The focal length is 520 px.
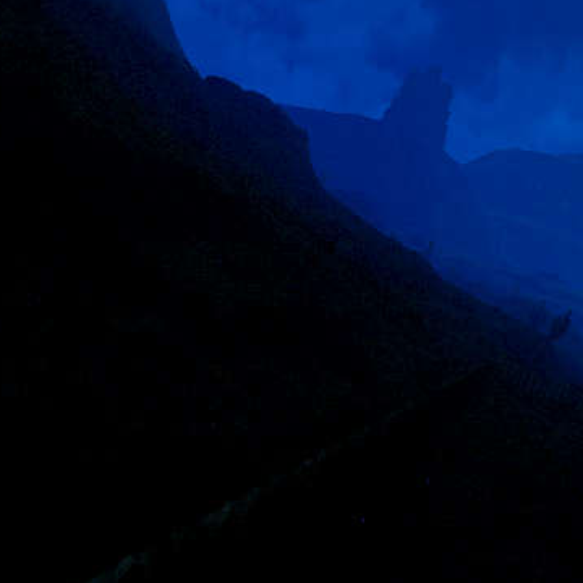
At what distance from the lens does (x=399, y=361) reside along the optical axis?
14.7 meters

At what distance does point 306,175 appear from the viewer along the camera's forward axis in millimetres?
41162

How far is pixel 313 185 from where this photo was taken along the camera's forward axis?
1633 inches

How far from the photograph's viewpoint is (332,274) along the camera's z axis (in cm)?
1689

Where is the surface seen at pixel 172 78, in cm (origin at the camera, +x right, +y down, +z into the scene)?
(-785, -1415, 3184)

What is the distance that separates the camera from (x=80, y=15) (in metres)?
25.1

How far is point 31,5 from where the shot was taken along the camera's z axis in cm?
1375

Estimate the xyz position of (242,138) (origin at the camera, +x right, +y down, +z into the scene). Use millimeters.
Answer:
(-3714, -11630, 37422)

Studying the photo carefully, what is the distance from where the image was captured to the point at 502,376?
2006cm

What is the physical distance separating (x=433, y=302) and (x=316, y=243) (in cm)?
1071

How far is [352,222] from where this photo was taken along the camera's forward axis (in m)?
40.7

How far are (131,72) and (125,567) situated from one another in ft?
96.3

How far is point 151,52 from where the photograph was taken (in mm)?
31890

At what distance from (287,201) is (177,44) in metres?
41.6

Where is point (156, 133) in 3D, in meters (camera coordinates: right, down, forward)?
(-3.78, -4.45, 13.66)
